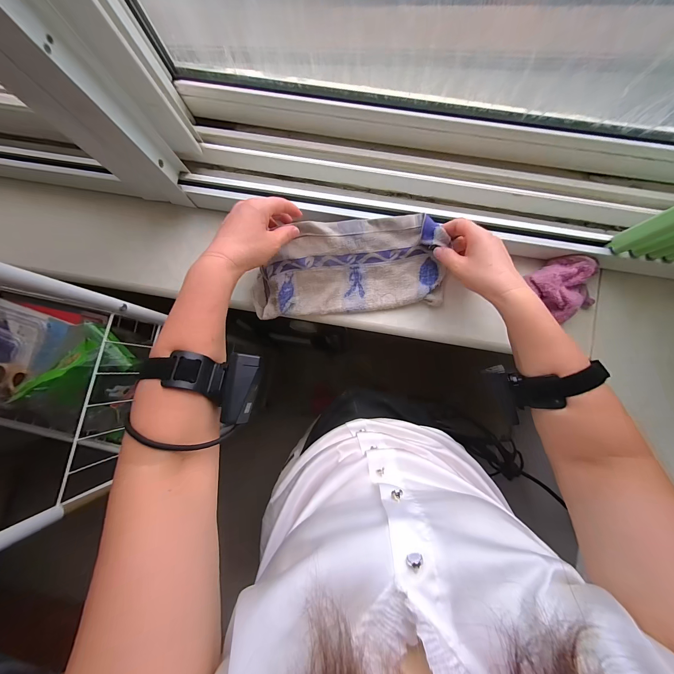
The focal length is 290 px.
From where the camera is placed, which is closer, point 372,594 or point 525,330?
point 372,594

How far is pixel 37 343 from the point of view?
477mm

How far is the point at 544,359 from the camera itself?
314 mm

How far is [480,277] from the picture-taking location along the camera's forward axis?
34.7 centimetres

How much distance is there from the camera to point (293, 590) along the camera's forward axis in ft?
0.573

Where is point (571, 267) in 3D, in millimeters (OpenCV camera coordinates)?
(337, -100, 413)

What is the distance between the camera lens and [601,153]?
0.397 metres

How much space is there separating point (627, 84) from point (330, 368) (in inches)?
44.32

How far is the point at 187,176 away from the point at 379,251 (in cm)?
30.8

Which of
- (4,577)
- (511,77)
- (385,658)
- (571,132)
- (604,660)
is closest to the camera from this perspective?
(604,660)

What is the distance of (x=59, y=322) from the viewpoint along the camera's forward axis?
50.3 cm

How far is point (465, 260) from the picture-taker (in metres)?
0.368

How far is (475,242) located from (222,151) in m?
0.408

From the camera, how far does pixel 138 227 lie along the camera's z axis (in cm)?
48.0

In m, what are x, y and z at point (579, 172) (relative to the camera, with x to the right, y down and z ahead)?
(0.365, -0.248, 0.432)

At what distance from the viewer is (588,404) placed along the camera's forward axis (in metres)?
0.289

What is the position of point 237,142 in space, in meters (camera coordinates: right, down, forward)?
(-0.157, -0.307, 0.453)

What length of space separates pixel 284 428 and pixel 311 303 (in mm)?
919

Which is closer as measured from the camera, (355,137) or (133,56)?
(133,56)

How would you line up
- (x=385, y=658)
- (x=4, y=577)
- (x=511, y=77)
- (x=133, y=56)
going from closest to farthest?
1. (x=385, y=658)
2. (x=133, y=56)
3. (x=511, y=77)
4. (x=4, y=577)

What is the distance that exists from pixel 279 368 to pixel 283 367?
17mm

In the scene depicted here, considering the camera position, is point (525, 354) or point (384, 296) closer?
point (525, 354)

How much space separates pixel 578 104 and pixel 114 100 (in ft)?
1.755
